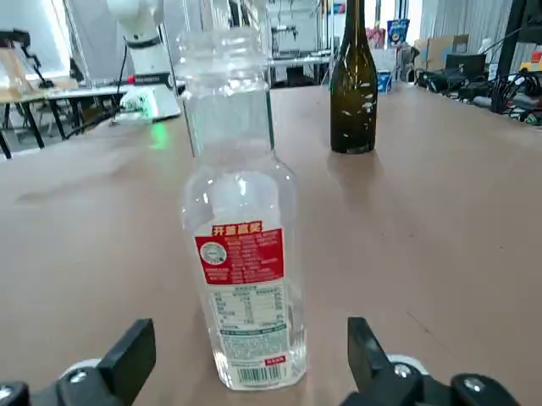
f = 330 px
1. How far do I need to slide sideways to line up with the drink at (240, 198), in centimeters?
Left: 0.6 centimetres.
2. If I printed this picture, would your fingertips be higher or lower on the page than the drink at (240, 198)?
Lower.
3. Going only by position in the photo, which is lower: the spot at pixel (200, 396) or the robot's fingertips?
The spot at pixel (200, 396).
